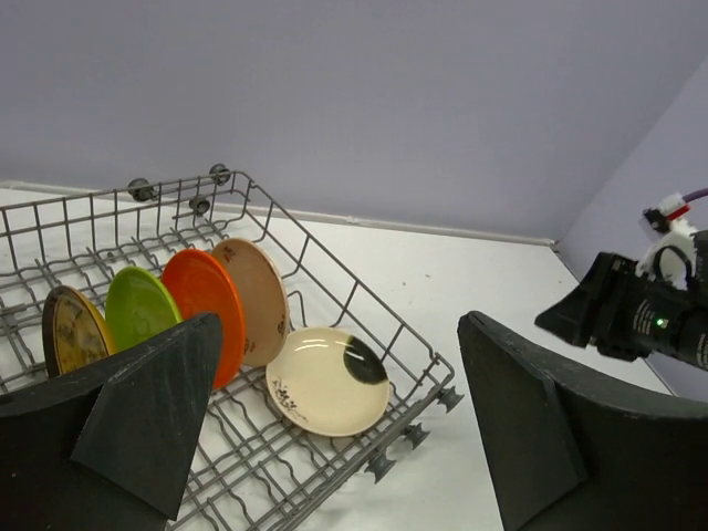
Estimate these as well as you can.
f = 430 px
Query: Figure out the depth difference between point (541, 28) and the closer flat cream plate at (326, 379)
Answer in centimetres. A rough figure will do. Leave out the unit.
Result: 14
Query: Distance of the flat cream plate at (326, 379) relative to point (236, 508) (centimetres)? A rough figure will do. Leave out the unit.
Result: 17
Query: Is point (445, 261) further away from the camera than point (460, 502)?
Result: Yes
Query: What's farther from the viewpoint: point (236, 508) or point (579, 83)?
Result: point (579, 83)
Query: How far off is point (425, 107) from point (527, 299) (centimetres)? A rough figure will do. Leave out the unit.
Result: 40
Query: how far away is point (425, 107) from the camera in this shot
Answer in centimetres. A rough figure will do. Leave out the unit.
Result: 72
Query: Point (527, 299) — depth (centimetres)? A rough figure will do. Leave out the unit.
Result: 82
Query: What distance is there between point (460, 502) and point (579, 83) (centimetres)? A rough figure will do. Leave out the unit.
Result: 71
